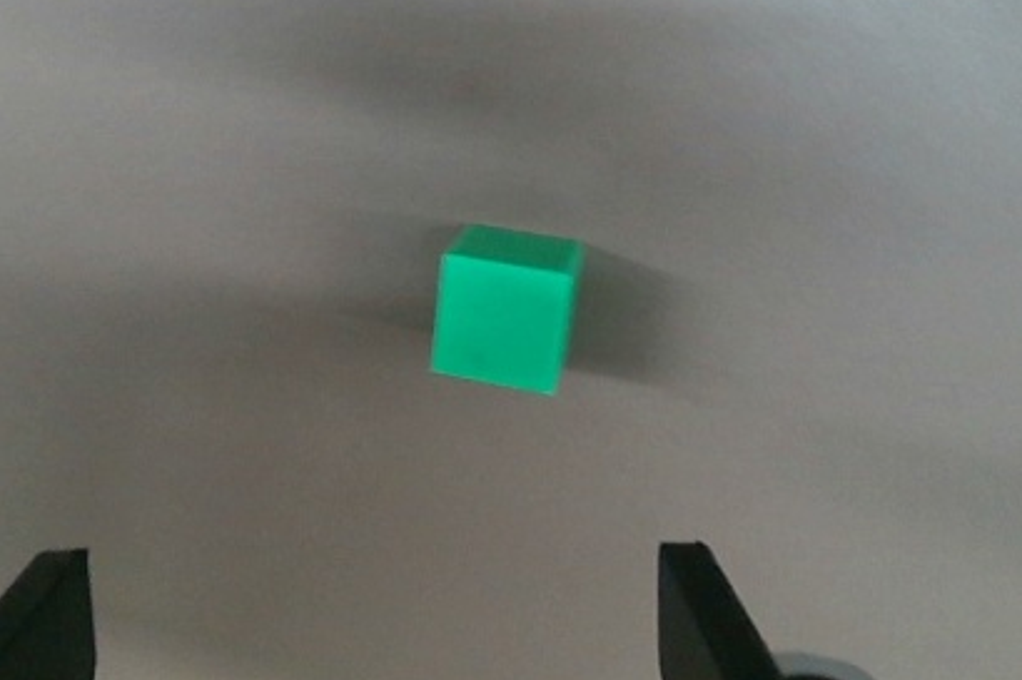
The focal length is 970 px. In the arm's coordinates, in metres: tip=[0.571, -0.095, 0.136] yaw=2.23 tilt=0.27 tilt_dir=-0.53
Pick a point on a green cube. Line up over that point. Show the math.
Green cube: at (509, 282)
Spot straight below the gripper: (493, 349)
Error right in the picture ≈ 0.005 m
Error up in the picture ≈ 0.019 m
Picture right, in the arm's axes = (cos(yaw), sin(yaw)) = (cos(2.23), sin(2.23)) = (-0.612, 0.790)
Picture up, in the arm's axes = (-sin(yaw), cos(yaw)) = (-0.790, -0.612)
Move = error right * picture right + error up * picture up = 0.005 * (-0.612, 0.790) + 0.019 * (-0.790, -0.612) = (-0.018, -0.008) m
New position = tip + move = (0.571, -0.095) + (-0.018, -0.008) = (0.553, -0.103) m
Length of the move = sqrt((-0.018)^2 + (-0.008)^2) = 0.01970 m
Lined up to begin with (within 0.02 m)? 0.01970 < 0.02, so yes
